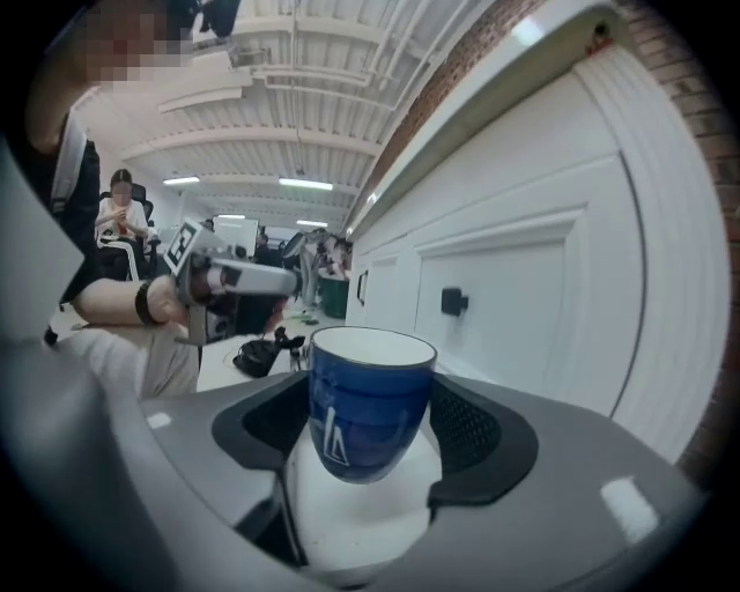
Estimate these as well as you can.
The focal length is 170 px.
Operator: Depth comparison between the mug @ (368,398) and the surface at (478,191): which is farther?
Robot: surface at (478,191)
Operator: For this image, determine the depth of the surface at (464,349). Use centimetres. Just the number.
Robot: 16.9
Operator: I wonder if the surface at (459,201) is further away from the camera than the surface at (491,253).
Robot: Yes.
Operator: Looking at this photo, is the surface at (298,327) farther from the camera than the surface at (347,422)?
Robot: Yes.
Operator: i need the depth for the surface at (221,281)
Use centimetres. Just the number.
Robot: 15.1
